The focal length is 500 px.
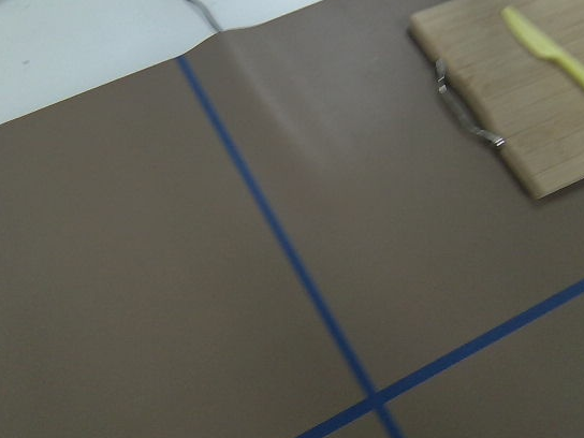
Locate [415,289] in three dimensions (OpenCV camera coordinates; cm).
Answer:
(11.5, 6.5, 46.4)

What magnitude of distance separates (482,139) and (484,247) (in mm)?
117

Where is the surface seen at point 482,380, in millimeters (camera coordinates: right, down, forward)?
(166, 141, 439)

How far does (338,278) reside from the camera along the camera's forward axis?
46.4 centimetres

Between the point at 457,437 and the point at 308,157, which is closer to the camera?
the point at 457,437

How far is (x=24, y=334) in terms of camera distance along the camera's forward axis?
1.418 feet

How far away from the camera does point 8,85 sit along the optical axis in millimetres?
599

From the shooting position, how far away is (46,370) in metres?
0.423

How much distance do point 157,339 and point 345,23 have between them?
0.399m

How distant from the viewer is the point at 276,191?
0.492 meters

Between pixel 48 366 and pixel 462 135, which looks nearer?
pixel 48 366

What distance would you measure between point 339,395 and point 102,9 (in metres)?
0.565

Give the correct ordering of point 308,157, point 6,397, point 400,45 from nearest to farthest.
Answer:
point 6,397
point 308,157
point 400,45

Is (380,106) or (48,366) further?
(380,106)

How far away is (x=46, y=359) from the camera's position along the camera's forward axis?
1.396 feet

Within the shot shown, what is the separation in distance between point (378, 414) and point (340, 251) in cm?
14.5

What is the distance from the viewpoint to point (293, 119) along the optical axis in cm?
52.2

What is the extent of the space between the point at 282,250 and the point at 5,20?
491mm

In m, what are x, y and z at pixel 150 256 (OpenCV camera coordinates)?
(-0.131, 0.034, 0.462)

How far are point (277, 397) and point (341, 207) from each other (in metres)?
0.185

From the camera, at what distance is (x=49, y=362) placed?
1.395 feet

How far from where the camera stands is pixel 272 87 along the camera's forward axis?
53.5 cm

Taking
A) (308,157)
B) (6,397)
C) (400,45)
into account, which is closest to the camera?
(6,397)
